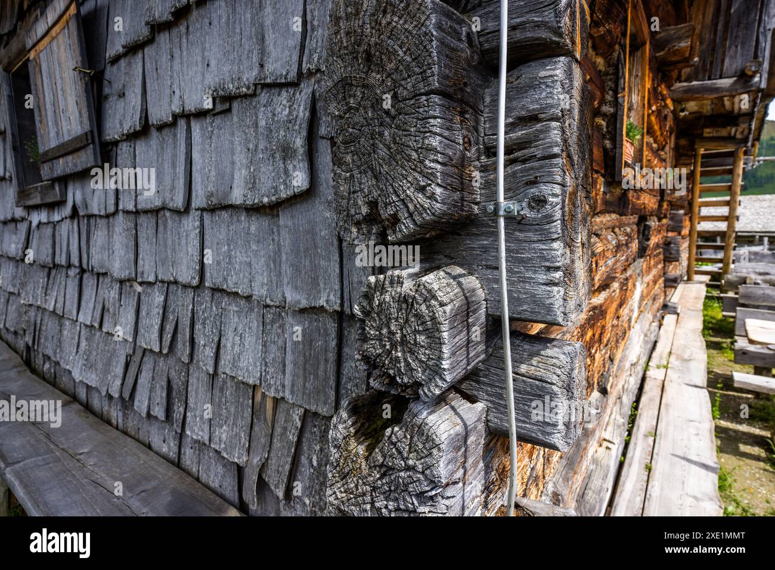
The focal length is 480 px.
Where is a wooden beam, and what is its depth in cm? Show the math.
Location: (536, 192)
Edge pixels: (522, 320), (545, 59)
Size in pixels = sqrt((545 - 522)^2 + (320 - 59)^2) = 262 px
True size ≈ 31.4 cm
Distance = focal length * true size / size in pixels = 480 * 31.4 / 262 = 57.5 cm
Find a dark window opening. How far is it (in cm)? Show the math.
Location: (25, 128)
Edge pixels: (20, 65), (30, 186)
Size in pixels = sqrt((30 - 20)^2 + (186 - 65)^2) = 121 px
True size ≈ 42.9 cm
Distance = focal length * true size / size in pixels = 480 * 42.9 / 121 = 170.2 cm
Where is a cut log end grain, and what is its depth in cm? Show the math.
Location: (408, 457)
Edge pixels: (328, 461), (483, 452)
Size in pixels = sqrt((483 - 328)^2 + (461 - 452)^2) = 155 px
True size ≈ 18.8 cm
Distance = focal length * true size / size in pixels = 480 * 18.8 / 155 = 58.2 cm
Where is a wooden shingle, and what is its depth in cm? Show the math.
Location: (231, 417)
Edge pixels: (227, 374), (235, 462)
Size in pixels = sqrt((235 - 227)^2 + (462 - 374)^2) = 88 px
True size ≈ 18.1 cm
Distance = focal length * true size / size in pixels = 480 * 18.1 / 88 = 98.7 cm
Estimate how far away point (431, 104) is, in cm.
53.5
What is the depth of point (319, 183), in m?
0.780
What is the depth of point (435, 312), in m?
0.536
